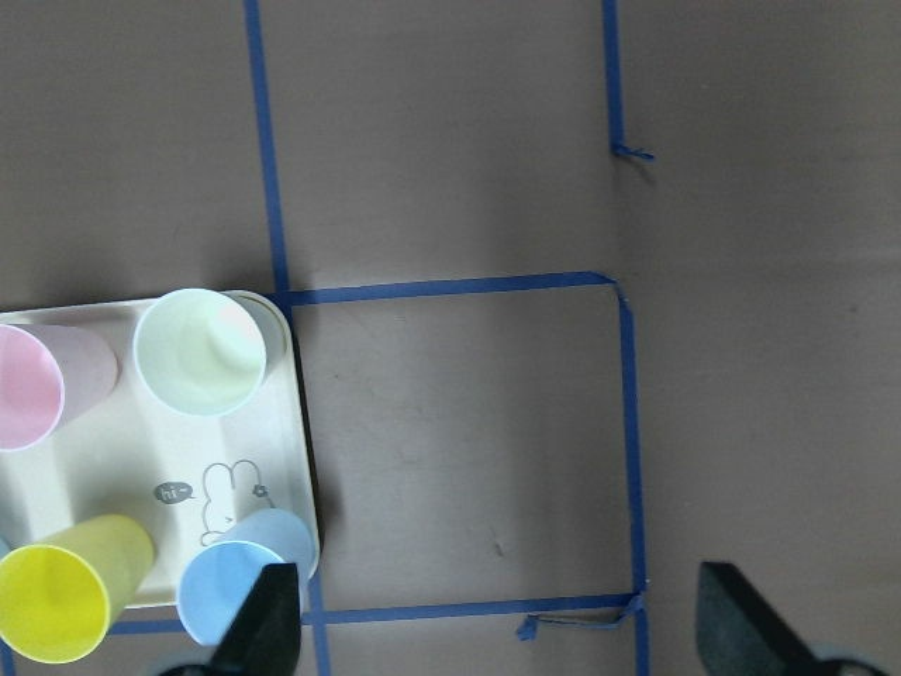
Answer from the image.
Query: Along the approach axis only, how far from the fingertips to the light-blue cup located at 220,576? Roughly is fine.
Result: In the pointing direction, the distance still to close between the jaws and the light-blue cup located at 220,576 is 268 millimetres.
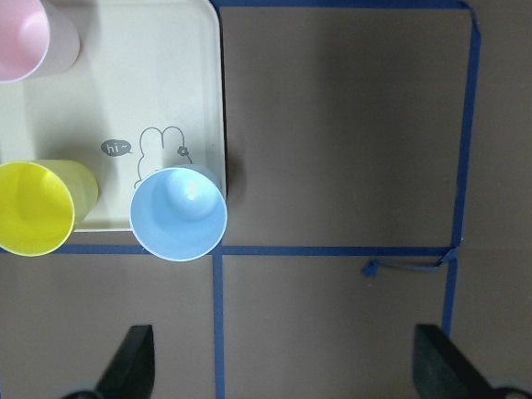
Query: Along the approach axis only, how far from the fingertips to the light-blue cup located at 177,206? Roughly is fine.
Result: In the pointing direction, the distance still to close between the jaws and the light-blue cup located at 177,206 is 254 millimetres.
